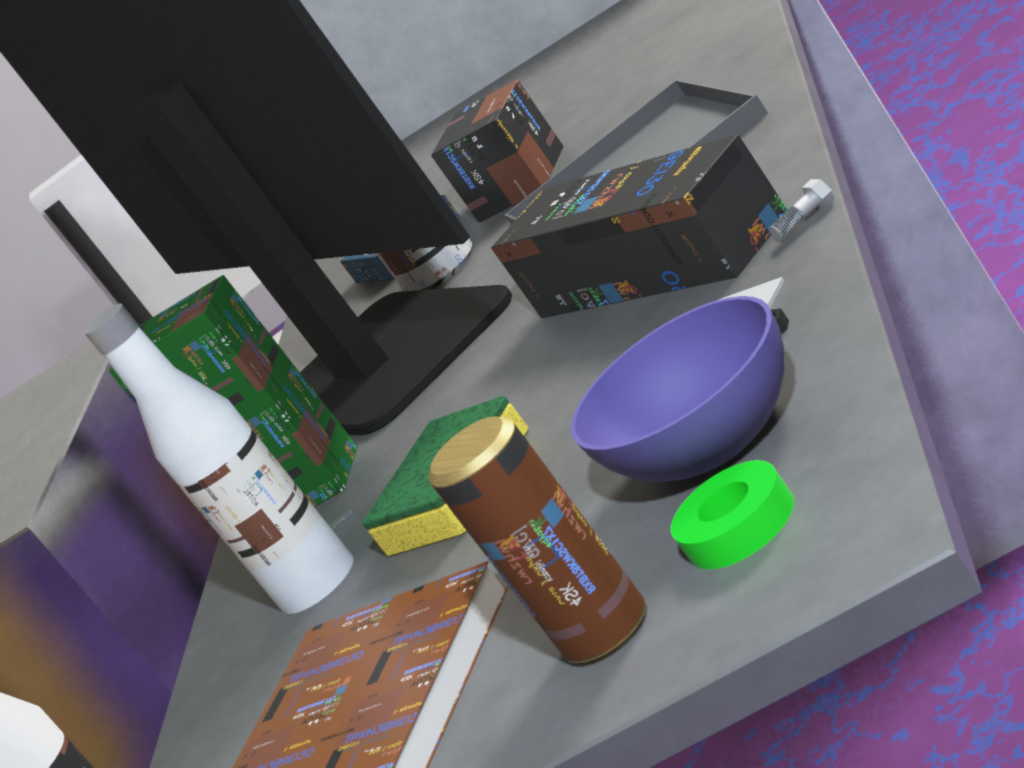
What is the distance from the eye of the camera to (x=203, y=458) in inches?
53.88

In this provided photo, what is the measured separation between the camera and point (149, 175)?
1.778 m

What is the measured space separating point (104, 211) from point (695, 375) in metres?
1.972

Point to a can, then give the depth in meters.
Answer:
[537, 539], 1.093 meters

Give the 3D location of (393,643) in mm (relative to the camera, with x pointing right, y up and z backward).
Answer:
(-68, -150, -1239)

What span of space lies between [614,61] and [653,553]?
94.1 cm

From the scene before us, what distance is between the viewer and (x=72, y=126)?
1.821m

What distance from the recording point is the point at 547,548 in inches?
43.14

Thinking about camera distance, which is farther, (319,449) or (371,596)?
(319,449)

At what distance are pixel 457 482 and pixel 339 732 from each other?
0.192 m

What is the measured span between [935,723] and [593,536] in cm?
128.4

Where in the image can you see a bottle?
(226, 470)

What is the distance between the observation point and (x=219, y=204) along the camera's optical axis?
1644 millimetres

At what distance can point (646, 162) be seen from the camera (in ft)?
4.966

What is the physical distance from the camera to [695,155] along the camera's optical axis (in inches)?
57.63

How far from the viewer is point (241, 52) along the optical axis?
1.497m

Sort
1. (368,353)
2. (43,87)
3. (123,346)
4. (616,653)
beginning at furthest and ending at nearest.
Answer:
(43,87) → (368,353) → (123,346) → (616,653)

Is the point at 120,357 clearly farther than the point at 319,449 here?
No

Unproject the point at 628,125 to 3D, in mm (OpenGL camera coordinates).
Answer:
(98, 218, -1806)
